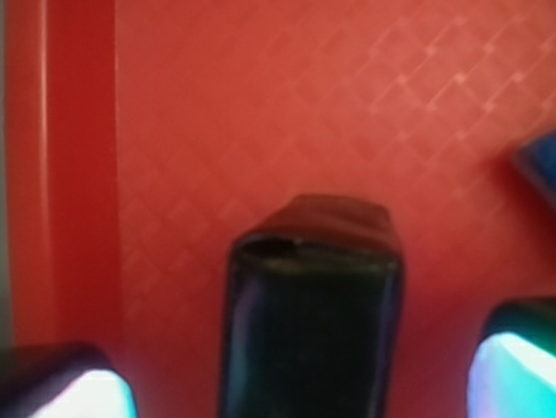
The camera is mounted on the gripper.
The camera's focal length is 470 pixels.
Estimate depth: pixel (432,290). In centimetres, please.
9.7 cm.
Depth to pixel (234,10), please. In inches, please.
4.0 in.
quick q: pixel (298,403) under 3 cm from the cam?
No.
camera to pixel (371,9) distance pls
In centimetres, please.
9.6 cm.
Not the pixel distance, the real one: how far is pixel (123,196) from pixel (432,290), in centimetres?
7.2 cm.
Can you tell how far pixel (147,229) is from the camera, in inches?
4.3 in.
